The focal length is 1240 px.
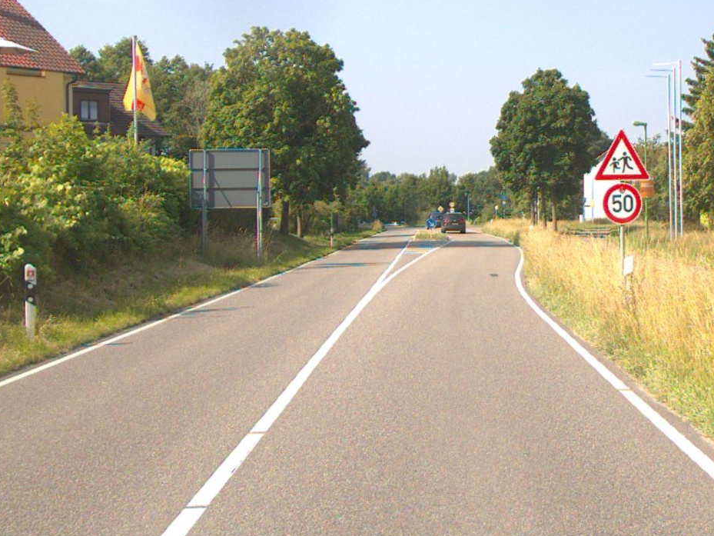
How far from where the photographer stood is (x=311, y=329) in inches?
670

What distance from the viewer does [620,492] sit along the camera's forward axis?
695 cm

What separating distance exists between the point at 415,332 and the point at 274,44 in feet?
157

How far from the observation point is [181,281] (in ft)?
91.4

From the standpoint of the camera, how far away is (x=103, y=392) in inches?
452

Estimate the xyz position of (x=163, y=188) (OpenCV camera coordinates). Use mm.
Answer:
(-5845, -2305, 38173)

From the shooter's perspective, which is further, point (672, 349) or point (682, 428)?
point (672, 349)

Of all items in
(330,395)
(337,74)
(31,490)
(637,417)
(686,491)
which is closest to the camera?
(686,491)

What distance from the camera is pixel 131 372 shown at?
1300 cm

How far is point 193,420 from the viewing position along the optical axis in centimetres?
974

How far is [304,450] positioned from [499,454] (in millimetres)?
1283

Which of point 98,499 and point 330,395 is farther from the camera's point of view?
point 330,395

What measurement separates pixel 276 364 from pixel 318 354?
82 centimetres

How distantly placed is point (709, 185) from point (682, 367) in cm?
4898

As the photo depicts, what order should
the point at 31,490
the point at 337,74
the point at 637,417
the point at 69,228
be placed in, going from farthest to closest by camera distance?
the point at 337,74 → the point at 69,228 → the point at 637,417 → the point at 31,490

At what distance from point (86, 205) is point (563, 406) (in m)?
18.8

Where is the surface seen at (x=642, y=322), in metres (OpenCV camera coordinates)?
(3.05, 0.56, 13.07)

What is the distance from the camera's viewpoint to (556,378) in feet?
38.8

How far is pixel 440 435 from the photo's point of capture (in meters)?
8.74

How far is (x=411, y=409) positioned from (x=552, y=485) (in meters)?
2.92

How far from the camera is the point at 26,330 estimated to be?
15.8 metres

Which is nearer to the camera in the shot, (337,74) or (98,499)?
(98,499)

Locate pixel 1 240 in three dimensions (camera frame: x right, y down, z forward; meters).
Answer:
(-5.43, -0.41, 19.61)
